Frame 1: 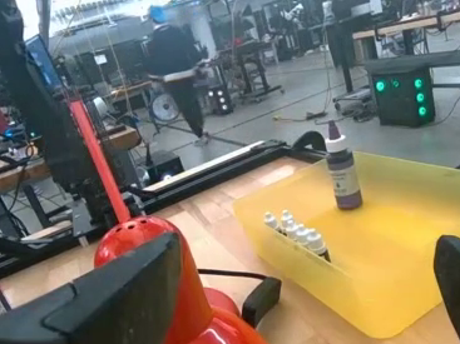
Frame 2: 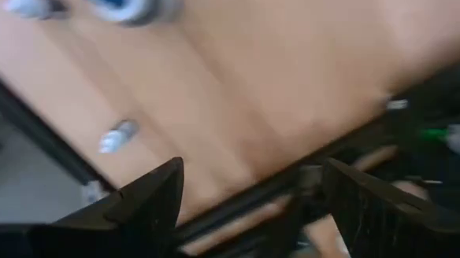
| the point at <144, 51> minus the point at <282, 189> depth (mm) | -40 |
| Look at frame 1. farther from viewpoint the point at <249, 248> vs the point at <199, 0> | point at <199, 0> |
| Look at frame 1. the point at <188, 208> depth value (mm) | 751 |
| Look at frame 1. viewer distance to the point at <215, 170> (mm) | 860 |
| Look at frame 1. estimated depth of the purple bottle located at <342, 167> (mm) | 507 |
